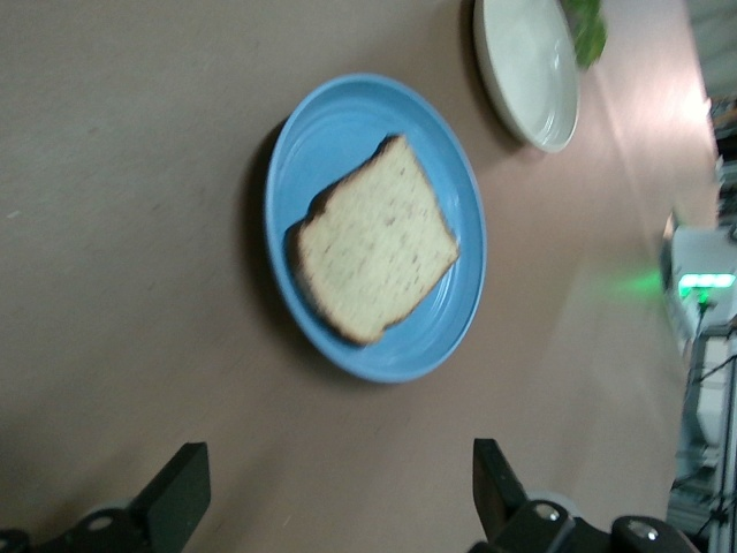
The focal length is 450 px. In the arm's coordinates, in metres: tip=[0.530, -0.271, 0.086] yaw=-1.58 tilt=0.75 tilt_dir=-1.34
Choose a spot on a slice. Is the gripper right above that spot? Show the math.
Slice: pixel (372, 247)
Spot straight below the gripper: (231, 411)
Offset right in the image ≈ 0.088 m
Offset up in the image ≈ 0.094 m
Image right, in the arm's axes = (cos(yaw), sin(yaw)) = (cos(-1.58), sin(-1.58)) = (-0.009, -1.000)
Image up, in the arm's axes = (-sin(yaw), cos(yaw)) = (1.000, -0.009)
Move = offset right × image right + offset up × image up = 0.088 × (-0.009, -1.000) + 0.094 × (1.000, -0.009) = (0.093, -0.089) m
New position = tip + move = (0.530, -0.271) + (0.093, -0.089) = (0.623, -0.360) m
Distance to move = √(0.093² + (-0.089)²) = 0.129 m
Lined up (within 0.02 m)? 0.129 ≥ 0.02, so no
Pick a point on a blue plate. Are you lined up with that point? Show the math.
Blue plate: pixel (339, 126)
Spot straight below the gripper: (231, 411)
Offset right in the image ≈ 0.071 m
Offset up in the image ≈ 0.174 m
Image right, in the arm's axes = (cos(yaw), sin(yaw)) = (cos(-1.58), sin(-1.58)) = (-0.009, -1.000)
Image up, in the arm's axes = (-sin(yaw), cos(yaw)) = (1.000, -0.009)
Move = offset right × image right + offset up × image up = 0.071 × (-0.009, -1.000) + 0.174 × (1.000, -0.009) = (0.173, -0.073) m
New position = tip + move = (0.530, -0.271) + (0.173, -0.073) = (0.703, -0.344) m
Distance to move = √(0.173² + (-0.073)²) = 0.188 m
Lined up (within 0.02 m)? 0.188 ≥ 0.02, so no
